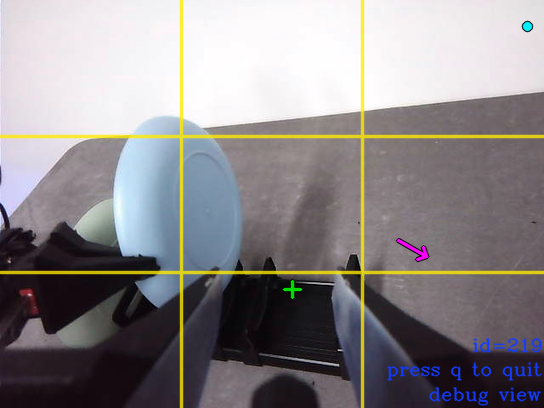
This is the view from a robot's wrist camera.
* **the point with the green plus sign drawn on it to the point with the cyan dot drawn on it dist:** 0.547 m.
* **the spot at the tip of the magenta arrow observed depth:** 0.513 m.
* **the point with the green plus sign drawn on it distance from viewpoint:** 0.527 m.
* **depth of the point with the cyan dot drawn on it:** 0.598 m.
